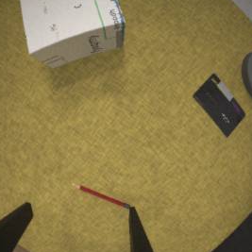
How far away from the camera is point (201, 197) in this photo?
26.1cm

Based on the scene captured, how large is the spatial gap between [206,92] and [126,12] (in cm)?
16.2

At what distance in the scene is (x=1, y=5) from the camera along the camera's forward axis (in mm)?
221

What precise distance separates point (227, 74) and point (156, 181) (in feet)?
0.654

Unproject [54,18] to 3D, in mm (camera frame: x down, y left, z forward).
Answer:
(-117, 71, 161)

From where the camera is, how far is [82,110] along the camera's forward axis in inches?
9.59

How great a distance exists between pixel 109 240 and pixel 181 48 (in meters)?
0.323

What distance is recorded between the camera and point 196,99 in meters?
0.248

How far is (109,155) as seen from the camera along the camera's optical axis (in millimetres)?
250

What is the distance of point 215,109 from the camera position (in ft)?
0.819

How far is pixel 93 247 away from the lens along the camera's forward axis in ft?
0.860

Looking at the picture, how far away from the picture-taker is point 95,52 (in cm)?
23.1

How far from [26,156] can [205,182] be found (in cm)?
28.0

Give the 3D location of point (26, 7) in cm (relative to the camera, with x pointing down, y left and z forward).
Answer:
(-14.2, 10.6, 15.7)

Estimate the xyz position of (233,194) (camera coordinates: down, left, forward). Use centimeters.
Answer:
(10.8, -19.0, 26.4)

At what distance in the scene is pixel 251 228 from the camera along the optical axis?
17.25 inches
